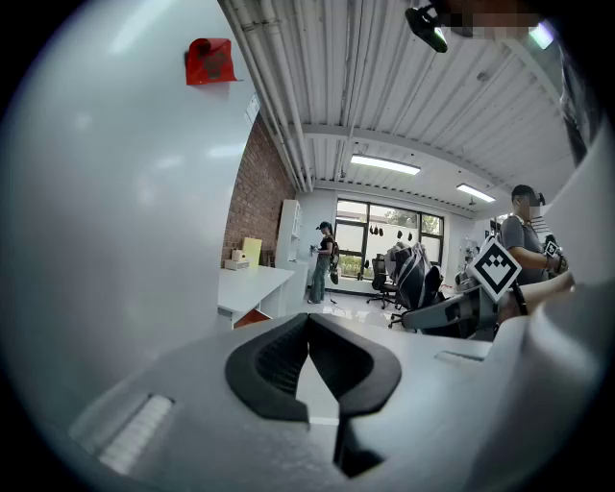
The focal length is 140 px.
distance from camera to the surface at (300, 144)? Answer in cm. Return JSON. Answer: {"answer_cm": 179.9}
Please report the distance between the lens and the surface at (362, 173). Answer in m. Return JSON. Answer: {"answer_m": 2.951}
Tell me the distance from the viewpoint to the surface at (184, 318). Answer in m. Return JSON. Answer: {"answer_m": 0.230}
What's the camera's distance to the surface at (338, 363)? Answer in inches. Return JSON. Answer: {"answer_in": 2.8}
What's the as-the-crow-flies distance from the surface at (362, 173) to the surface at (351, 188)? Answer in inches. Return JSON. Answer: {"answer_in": 21.8}
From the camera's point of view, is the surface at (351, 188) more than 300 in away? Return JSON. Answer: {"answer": false}
